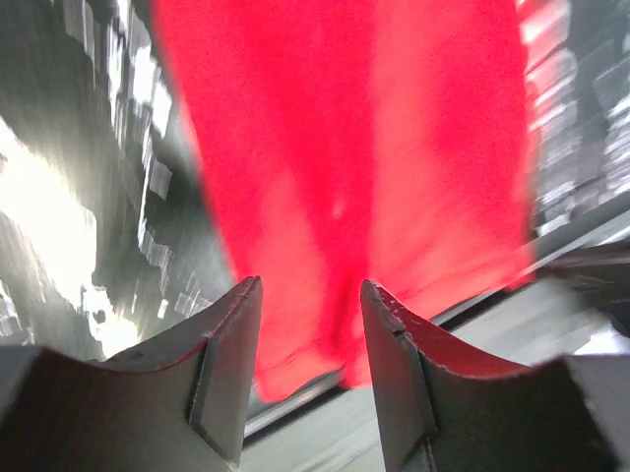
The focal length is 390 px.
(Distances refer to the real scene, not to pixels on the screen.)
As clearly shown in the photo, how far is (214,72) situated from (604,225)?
0.38 meters

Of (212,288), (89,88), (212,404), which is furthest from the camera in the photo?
(212,288)

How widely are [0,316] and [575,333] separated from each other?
472 mm

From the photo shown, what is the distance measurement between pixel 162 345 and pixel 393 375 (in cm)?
5.5

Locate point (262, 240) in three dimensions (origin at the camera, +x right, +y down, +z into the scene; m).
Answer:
(-0.030, 0.000, 0.216)

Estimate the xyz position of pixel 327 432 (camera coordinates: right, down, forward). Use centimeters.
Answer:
(0.8, 14.6, 28.9)

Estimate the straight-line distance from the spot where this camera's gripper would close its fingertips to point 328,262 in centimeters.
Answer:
8.9

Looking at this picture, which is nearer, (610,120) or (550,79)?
(550,79)

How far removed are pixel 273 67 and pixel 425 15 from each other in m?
0.10

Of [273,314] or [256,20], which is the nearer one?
[256,20]

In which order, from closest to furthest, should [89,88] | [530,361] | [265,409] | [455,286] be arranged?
[89,88]
[265,409]
[455,286]
[530,361]

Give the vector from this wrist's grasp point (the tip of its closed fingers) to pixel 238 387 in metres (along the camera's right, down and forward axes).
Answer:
(-0.020, 0.023, -0.042)

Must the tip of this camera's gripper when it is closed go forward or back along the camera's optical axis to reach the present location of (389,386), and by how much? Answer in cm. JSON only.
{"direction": "back", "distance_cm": 4.9}

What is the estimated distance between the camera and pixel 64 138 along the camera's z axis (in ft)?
0.55

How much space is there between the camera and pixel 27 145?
0.533ft

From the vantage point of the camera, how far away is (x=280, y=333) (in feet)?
0.79

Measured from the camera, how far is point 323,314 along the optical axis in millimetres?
248

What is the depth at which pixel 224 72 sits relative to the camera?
0.602ft

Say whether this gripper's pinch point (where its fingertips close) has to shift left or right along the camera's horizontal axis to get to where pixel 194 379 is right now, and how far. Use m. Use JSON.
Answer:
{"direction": "left", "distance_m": 0.020}

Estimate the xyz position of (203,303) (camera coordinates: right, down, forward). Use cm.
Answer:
(-6.4, 3.6, 21.7)

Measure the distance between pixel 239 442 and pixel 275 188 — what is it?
13.1 centimetres

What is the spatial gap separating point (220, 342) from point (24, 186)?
141mm

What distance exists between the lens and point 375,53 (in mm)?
211

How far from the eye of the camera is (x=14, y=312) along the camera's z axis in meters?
0.18

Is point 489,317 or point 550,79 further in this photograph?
point 489,317

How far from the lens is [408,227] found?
0.26 meters

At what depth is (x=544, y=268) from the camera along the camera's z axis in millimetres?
343
